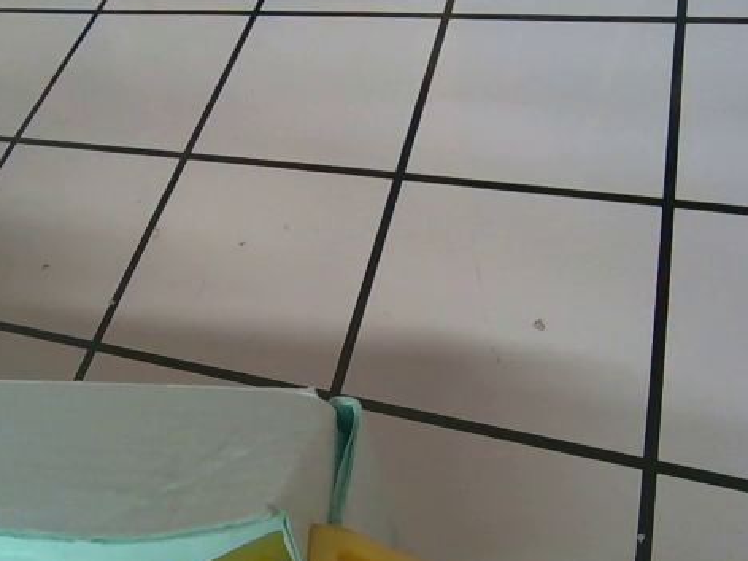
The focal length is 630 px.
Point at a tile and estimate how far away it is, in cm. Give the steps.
Location: (510, 313)
Edge pixels: (377, 278), (651, 332)
Apparent size = √((651 − 377)² + (332 − 278)²) = 279 px
Actual size ≈ 9.4 cm
Distance from the camera = focal length × actual size / apparent size = 630 × 9.4 / 279 = 21.2 cm
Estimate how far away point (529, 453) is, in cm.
19.6
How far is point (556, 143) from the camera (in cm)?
24.9
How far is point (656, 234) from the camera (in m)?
0.222
